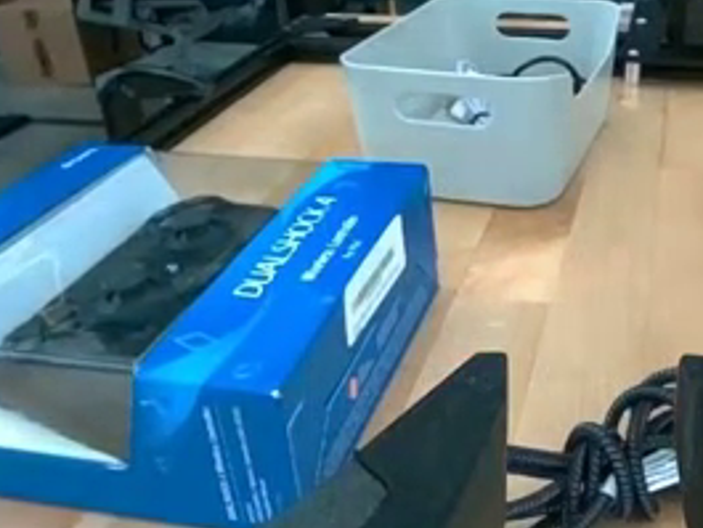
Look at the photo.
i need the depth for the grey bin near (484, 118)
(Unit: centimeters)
Maybe 49.5 cm.

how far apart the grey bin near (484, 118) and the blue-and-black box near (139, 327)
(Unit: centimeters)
That's roughly 25.1 cm.

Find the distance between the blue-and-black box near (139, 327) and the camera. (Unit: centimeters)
I'd say 32.5 cm.

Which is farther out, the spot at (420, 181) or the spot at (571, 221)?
Farther: the spot at (571, 221)

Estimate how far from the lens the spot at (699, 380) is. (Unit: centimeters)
The depth is 9.0 cm.

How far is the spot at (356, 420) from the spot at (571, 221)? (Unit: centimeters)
That's roughly 21.7 cm.

